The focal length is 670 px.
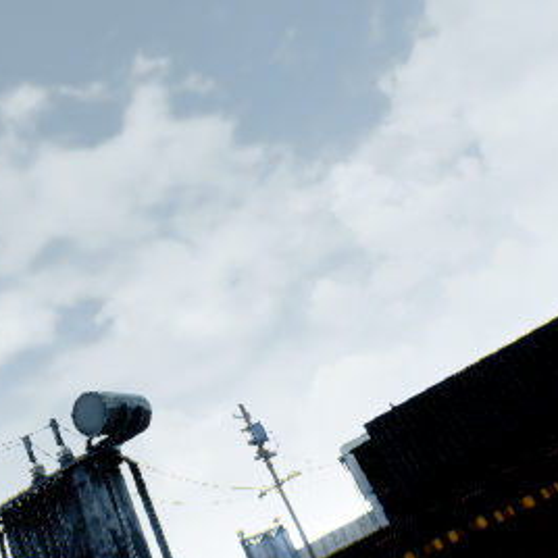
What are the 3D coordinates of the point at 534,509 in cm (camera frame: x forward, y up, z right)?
(1347, -386, 416)

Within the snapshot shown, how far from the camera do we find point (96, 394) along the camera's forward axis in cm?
1278

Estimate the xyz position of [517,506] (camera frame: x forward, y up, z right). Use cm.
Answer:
(1355, -386, 392)

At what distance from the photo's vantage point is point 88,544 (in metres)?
12.6

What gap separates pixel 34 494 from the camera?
12.8 m

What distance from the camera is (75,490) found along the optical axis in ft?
42.3

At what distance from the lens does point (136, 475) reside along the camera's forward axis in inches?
519

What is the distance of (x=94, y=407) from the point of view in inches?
502

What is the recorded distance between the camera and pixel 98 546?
12565 millimetres

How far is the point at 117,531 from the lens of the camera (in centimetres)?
1266

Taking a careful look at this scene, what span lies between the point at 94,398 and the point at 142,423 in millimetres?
1310

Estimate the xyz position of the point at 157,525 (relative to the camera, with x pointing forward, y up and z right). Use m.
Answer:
(13.51, -4.64, -2.56)

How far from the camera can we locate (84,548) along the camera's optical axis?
1264 centimetres
